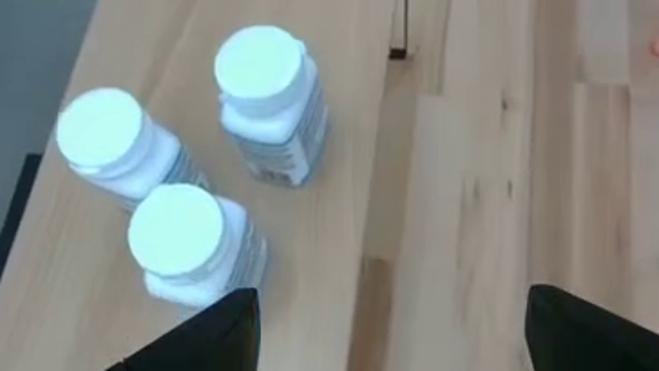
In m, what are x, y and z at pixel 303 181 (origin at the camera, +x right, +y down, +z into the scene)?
(-0.014, -0.002, 0.327)

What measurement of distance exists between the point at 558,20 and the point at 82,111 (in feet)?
1.420

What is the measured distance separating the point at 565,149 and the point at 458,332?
0.582ft

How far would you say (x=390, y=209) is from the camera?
1.561ft

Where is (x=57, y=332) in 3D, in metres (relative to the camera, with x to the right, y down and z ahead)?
(-0.145, 0.078, 0.309)

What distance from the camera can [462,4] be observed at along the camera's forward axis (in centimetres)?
55.0

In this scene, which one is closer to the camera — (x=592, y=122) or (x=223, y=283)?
(x=223, y=283)

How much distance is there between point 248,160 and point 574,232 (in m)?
0.278

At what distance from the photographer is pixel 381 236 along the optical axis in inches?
18.42

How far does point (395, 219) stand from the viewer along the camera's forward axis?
1.548ft

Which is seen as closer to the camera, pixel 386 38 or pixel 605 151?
pixel 386 38

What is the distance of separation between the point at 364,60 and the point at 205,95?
99 mm

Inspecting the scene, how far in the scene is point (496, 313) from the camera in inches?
17.08

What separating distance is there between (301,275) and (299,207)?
0.039 meters

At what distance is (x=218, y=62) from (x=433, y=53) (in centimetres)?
31.0

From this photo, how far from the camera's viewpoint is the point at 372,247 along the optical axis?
465 mm

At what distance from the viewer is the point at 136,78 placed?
0.370m

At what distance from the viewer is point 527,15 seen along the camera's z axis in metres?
0.538

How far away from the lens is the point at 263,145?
283 mm

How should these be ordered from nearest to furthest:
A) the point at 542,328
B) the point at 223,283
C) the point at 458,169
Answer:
the point at 542,328 < the point at 223,283 < the point at 458,169

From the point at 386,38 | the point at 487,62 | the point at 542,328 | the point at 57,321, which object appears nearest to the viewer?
the point at 542,328

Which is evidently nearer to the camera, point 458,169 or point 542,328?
point 542,328

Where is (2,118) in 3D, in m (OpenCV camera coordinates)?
(-0.827, -0.168, 1.497)
